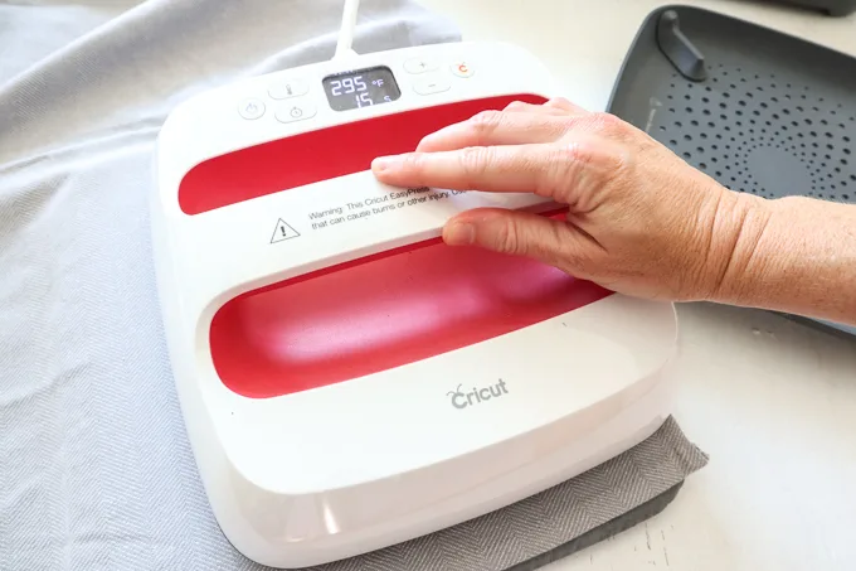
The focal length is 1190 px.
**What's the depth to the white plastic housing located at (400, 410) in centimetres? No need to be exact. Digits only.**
57

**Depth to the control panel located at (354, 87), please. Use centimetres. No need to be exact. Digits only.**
65

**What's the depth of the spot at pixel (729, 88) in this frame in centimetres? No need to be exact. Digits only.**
81

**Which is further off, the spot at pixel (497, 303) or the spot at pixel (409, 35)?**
spot at pixel (409, 35)

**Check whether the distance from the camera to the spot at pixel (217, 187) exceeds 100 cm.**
nope

